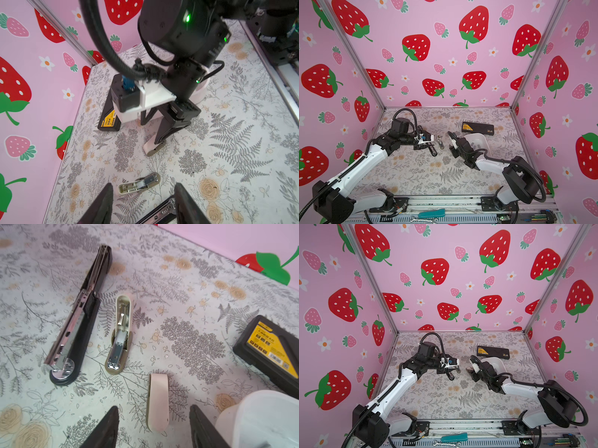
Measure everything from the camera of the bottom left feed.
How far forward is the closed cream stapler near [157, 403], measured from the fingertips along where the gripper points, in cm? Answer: 4.2 cm
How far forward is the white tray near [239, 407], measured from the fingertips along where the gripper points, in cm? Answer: 2.4 cm
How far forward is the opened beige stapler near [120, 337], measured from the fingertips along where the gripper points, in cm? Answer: 11.8 cm
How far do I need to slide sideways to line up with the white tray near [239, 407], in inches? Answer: right by 3.3 in
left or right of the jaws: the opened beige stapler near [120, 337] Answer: left
